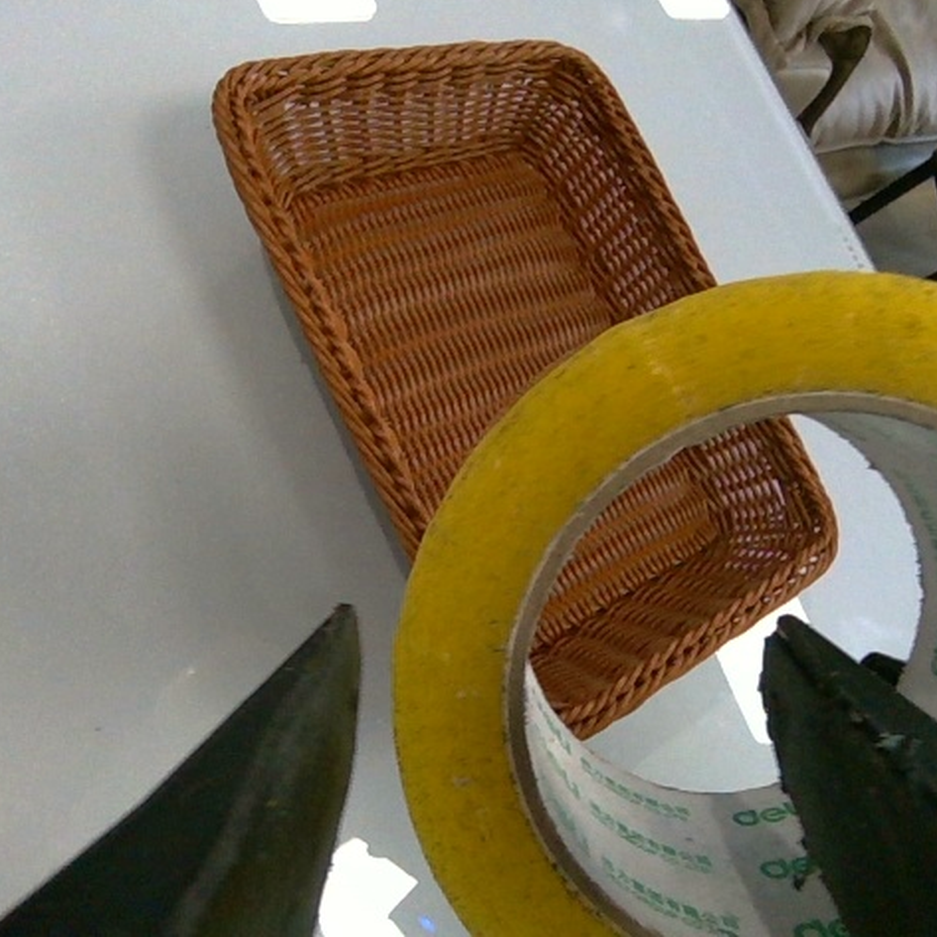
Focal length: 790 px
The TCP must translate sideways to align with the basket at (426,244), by 41 millimetres left.
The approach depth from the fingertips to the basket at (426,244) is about 371 millimetres.
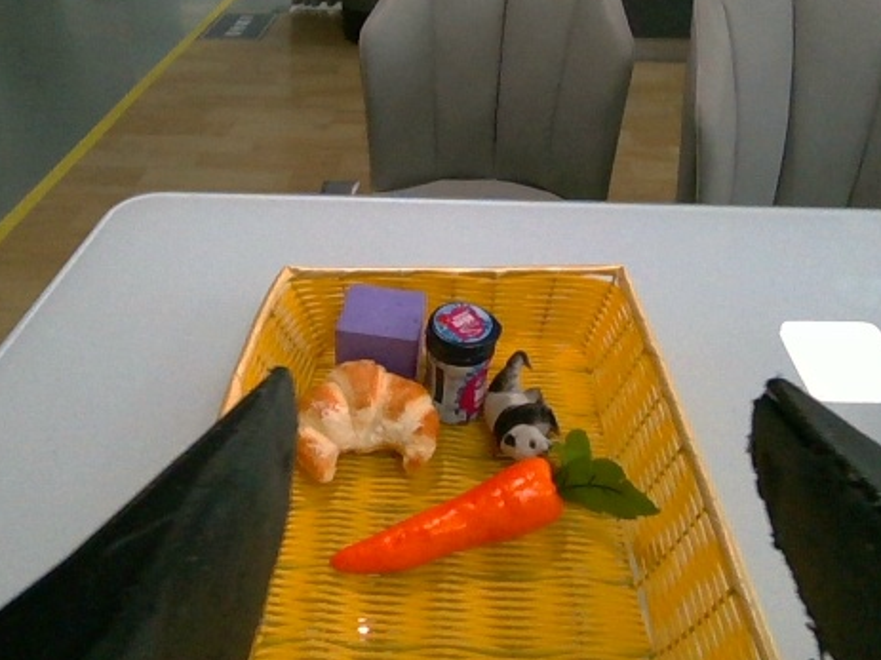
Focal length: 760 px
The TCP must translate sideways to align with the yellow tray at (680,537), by 121 millimetres right.
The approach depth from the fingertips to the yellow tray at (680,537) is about 206 millimetres.
